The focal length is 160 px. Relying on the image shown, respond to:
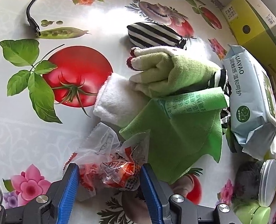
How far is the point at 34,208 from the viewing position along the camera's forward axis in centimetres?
5.7

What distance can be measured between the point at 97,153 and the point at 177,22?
0.24 meters

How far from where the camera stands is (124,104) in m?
0.13

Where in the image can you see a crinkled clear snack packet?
[109,168]

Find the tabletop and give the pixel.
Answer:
[4, 134]

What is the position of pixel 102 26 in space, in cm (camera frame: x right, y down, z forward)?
(-3.7, -10.3, 17.1)

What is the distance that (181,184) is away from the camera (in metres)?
0.16

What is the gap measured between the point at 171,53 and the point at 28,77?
124 millimetres

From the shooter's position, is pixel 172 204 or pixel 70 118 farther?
pixel 70 118

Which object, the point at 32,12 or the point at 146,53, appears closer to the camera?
the point at 146,53

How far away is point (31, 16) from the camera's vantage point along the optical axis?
13.5 cm

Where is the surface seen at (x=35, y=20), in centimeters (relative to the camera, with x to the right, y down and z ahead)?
(-11.1, -11.2, 13.7)

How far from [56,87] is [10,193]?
4.13 inches

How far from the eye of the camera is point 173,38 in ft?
0.55

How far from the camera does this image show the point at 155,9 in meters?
0.22

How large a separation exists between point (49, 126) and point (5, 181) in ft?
0.21

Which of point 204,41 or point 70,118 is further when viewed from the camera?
point 204,41

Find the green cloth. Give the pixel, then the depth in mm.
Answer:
(183, 140), 125 mm

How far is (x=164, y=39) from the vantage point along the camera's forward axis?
0.17 m

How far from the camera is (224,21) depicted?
1.155ft
